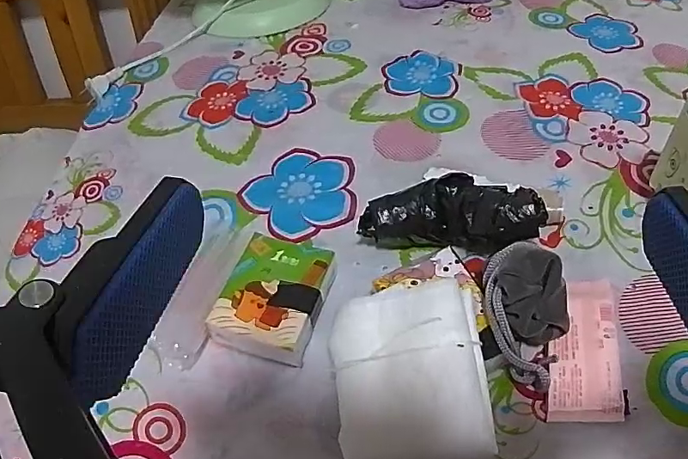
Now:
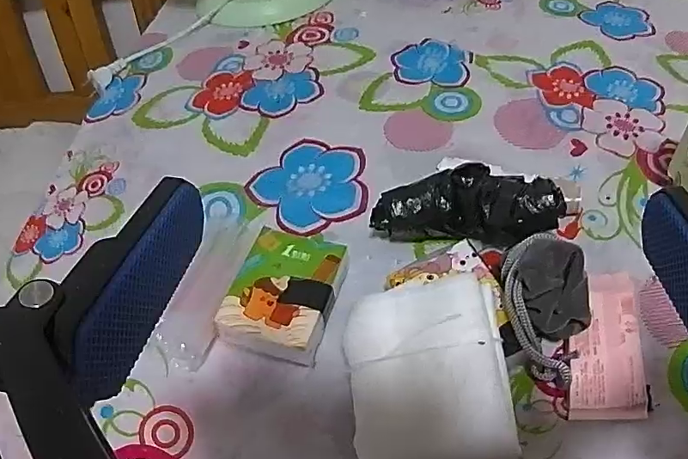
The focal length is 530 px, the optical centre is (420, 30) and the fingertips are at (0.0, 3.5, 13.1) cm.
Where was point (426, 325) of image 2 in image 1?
[408, 327]
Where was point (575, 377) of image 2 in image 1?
[553, 381]
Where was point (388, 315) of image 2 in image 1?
[372, 318]
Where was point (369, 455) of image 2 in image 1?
[353, 452]
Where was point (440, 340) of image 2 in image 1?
[420, 341]
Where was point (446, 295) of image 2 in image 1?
[427, 299]
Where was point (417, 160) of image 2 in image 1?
[404, 169]
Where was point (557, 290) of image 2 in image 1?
[535, 296]
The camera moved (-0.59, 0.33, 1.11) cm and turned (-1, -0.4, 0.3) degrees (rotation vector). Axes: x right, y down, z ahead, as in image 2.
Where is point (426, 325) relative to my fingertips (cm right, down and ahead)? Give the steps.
Same point in image 1: (408, 327)
Lens distortion: too large to triangulate
Estimated depth ~ 20.5 cm
Right of the camera ~ 0.2 cm
Down from the camera ~ 12.8 cm
Offset = (right, down, depth) - fingertips = (0.2, 12.8, 20.5) - (0.0, 3.5, 13.1) = (0.2, 9.3, 7.4) cm
Between the fingers? no
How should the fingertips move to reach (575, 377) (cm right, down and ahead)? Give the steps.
Same point in image 1: (553, 381)
Lens distortion: too large to triangulate
Estimated depth ~ 20.9 cm
Right of the camera ~ 7.5 cm
Down from the camera ~ 16.8 cm
Offset = (right, down, depth) - fingertips = (7.5, 16.8, 20.9) - (0.0, 3.5, 13.1) = (7.5, 13.3, 7.8) cm
Between the fingers? no
